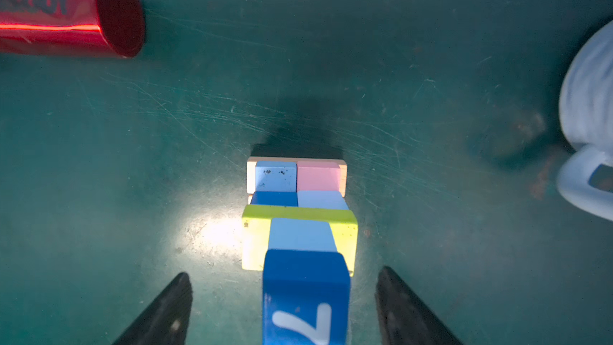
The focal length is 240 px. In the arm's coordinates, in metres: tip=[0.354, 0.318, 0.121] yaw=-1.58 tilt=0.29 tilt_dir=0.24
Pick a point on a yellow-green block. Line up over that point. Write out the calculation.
Yellow-green block: at (257, 215)
Where the gripper would land: (274, 283)
Gap right in the picture ≈ -0.012 m
Gap up in the picture ≈ 0.010 m
Picture right, in the arm's axes = (cos(yaw), sin(yaw)) = (cos(-1.58), sin(-1.58)) = (-0.009, -1.000)
Picture up, in the arm's axes = (-sin(yaw), cos(yaw)) = (1.000, -0.009)
Move = gap right × picture right + gap up × picture up = -0.012 × (-0.009, -1.000) + 0.010 × (1.000, -0.009) = (0.010, 0.012) m
Goal = tip + move = (0.354, 0.318) + (0.010, 0.012) = (0.364, 0.330) m
Length of the move = √(0.010² + 0.012²) = 0.016 m
Lined up to begin with (within 0.02 m)? 0.016 < 0.02, so yes
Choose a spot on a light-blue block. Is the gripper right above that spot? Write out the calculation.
Light-blue block: at (276, 173)
Where the gripper would land: (274, 283)
Gap right in the picture ≈ -0.004 m
Gap up in the picture ≈ 0.019 m
Picture right, in the arm's axes = (cos(yaw), sin(yaw)) = (cos(-1.58), sin(-1.58)) = (-0.009, -1.000)
Picture up, in the arm's axes = (-sin(yaw), cos(yaw)) = (1.000, -0.009)
Move = gap right × picture right + gap up × picture up = -0.004 × (-0.009, -1.000) + 0.019 × (1.000, -0.009) = (0.019, 0.004) m
Goal = tip + move = (0.354, 0.318) + (0.019, 0.004) = (0.373, 0.322) m
Length of the move = √(0.019² + 0.004²) = 0.019 m
Lined up (within 0.02 m)? 0.019 < 0.02, so yes
